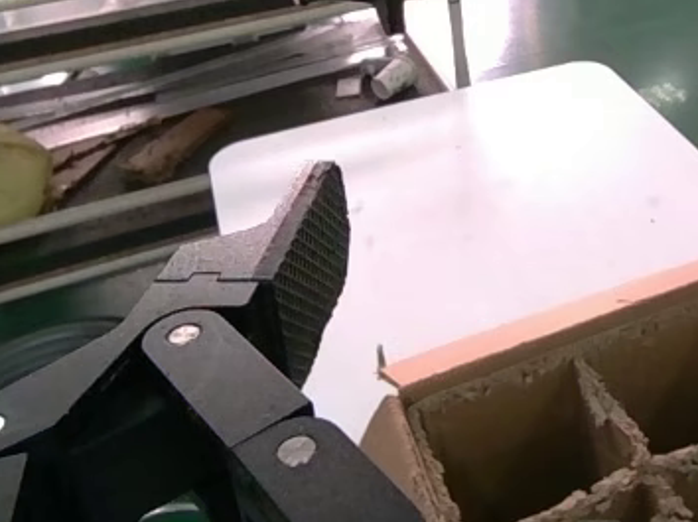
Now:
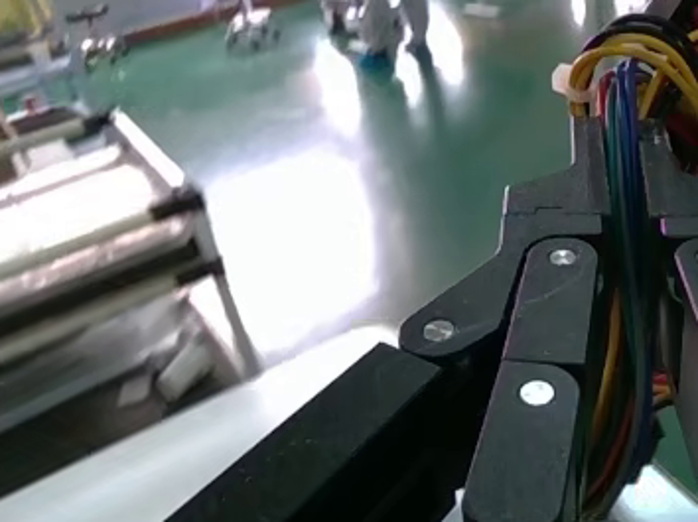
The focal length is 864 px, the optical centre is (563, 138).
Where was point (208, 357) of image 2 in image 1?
[413, 71]
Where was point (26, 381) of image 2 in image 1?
[253, 62]
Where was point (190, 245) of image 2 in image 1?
out of view
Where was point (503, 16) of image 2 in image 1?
out of view
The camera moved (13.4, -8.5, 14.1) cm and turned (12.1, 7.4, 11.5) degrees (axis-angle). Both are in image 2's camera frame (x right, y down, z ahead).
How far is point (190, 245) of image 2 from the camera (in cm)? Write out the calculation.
In image 1: out of view, so can't triangulate
Depth ≈ 128.8 cm
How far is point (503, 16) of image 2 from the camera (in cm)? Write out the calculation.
In image 1: out of view, so can't triangulate
Depth ≈ 543.9 cm
